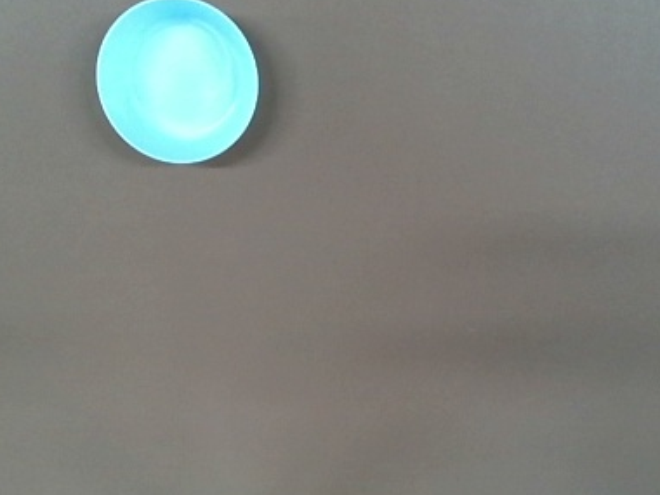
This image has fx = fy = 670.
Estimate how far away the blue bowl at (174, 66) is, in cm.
50.1
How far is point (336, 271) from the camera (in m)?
0.595
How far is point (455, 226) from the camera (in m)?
0.584
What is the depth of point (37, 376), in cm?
62.2
